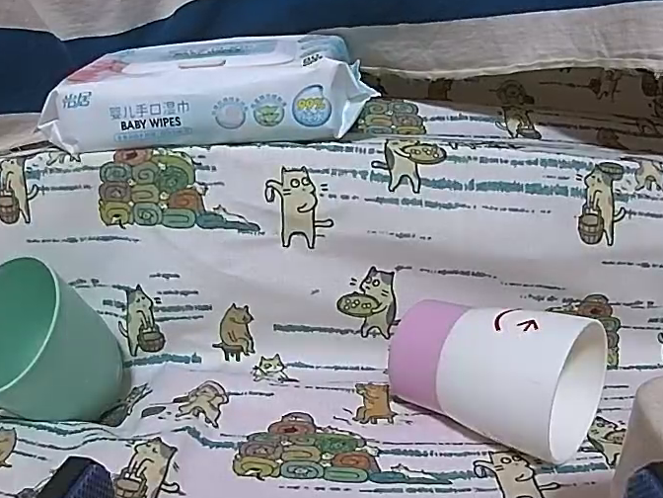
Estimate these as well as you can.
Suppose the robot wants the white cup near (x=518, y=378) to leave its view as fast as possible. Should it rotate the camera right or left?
Left.

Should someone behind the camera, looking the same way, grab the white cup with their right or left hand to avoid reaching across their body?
Right.

